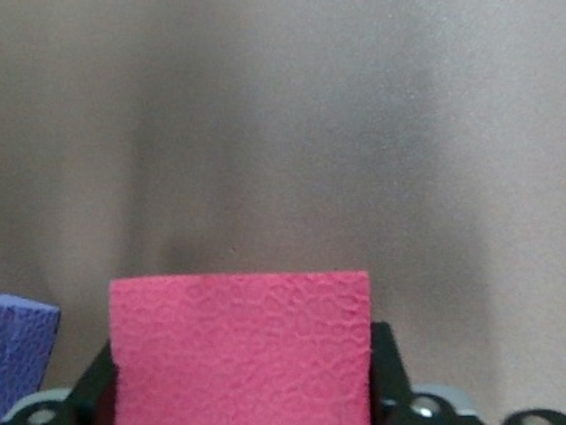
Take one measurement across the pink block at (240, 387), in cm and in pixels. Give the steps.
True span ≈ 5.5 cm
Opposite edges: (118, 387), (367, 387)
Apparent span = 367 - 118 = 249 px
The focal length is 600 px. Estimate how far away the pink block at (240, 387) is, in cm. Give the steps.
Depth = focal length × true span / apparent span = 600 × 5.5 / 249 = 13.3 cm
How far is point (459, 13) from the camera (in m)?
0.213
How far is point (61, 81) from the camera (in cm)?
22.2
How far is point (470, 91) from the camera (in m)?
0.203
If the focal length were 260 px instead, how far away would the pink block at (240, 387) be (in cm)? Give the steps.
Depth = focal length × true span / apparent span = 260 × 5.5 / 249 = 5.7 cm
